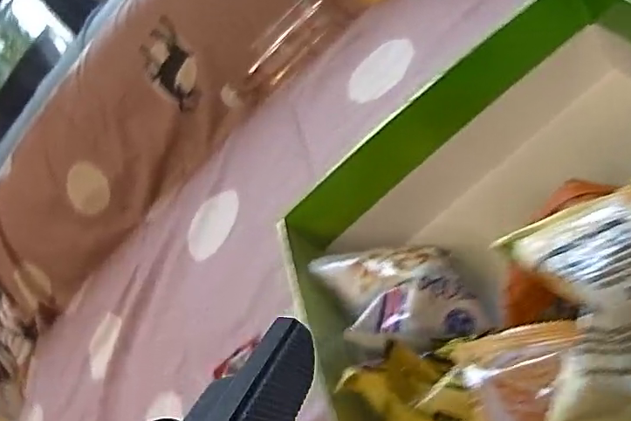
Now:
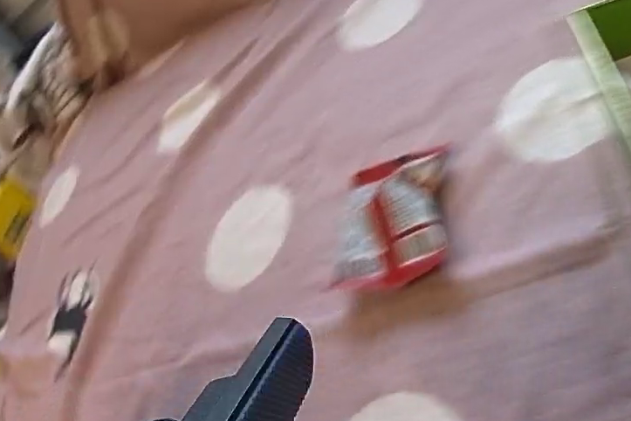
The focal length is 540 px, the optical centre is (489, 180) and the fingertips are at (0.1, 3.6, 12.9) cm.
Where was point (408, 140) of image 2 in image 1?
[242, 333]
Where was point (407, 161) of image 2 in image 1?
[242, 351]
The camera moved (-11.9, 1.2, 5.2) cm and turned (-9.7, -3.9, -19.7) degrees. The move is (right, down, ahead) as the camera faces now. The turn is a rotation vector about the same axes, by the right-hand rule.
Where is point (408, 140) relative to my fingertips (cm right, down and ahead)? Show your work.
In image 1: (242, 333)
Lens distortion: too large to triangulate
Depth by eye ≈ 30.7 cm
Right of the camera = (x − centre x) × depth / focal length = (408 − 489) × 30.7 / 540 = -4.6 cm
Down from the camera = (y − centre y) × depth / focal length = (140 − 180) × 30.7 / 540 = -2.3 cm
Offset = (right, down, depth) − fingertips = (-4.6, -2.3, 30.7) − (0.1, 3.6, 12.9) = (-4.7, -5.9, 17.8) cm
Is that point where the fingertips would close? no
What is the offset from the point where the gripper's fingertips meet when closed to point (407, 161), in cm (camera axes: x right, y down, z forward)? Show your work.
In image 1: (242, 351)
Lens distortion: too large to triangulate
Depth by eye ≈ 28.6 cm
Right of the camera = (x − centre x) × depth / focal length = (407 − 489) × 28.6 / 540 = -4.3 cm
Down from the camera = (y − centre y) × depth / focal length = (161 − 180) × 28.6 / 540 = -1.0 cm
Offset = (right, down, depth) − fingertips = (-4.3, -1.0, 28.6) − (0.1, 3.6, 12.9) = (-4.4, -4.6, 15.7) cm
Is that point where the fingertips would close? no
